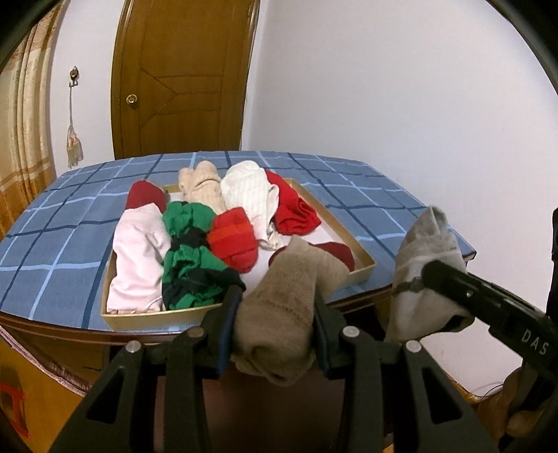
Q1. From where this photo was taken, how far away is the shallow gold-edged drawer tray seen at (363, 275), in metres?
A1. 0.246 m

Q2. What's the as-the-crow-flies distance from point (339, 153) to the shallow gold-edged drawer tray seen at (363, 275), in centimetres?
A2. 81.4 cm

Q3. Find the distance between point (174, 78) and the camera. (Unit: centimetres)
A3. 92.3 cm

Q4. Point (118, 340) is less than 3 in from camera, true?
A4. no

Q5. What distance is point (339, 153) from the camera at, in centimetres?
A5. 89.9 cm

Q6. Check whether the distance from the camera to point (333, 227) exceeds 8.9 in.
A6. yes

